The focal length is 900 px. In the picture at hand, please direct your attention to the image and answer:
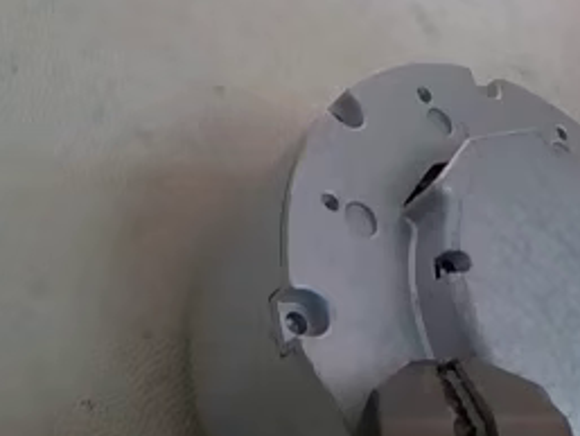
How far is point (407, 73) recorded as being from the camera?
0.456 ft

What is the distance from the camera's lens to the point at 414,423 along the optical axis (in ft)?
0.260

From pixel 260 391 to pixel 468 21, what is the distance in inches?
5.69

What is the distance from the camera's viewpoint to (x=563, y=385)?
0.117 meters

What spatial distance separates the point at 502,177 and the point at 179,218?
0.161ft

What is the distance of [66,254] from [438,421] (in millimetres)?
63

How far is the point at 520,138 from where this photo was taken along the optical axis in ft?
0.463

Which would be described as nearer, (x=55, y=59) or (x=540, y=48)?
(x=55, y=59)

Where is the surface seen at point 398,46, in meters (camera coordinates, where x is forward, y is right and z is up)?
(0.199, 0.024, 0.037)

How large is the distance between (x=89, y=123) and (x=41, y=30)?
0.67 inches

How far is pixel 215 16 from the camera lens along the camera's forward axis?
167mm

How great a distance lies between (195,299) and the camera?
131 mm

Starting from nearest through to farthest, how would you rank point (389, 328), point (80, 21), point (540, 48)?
point (389, 328), point (80, 21), point (540, 48)

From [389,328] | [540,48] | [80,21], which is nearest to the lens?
[389,328]

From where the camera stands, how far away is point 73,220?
0.413ft

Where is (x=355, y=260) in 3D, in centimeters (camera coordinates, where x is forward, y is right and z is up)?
(11.5, 0.9, -0.6)

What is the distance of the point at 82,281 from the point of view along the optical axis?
121 millimetres

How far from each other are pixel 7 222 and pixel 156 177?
26 mm

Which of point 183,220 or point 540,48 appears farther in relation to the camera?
point 540,48

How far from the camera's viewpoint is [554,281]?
0.422ft

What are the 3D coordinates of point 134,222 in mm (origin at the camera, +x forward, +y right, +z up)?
(132, -22, -1)

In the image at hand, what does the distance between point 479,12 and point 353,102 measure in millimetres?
113
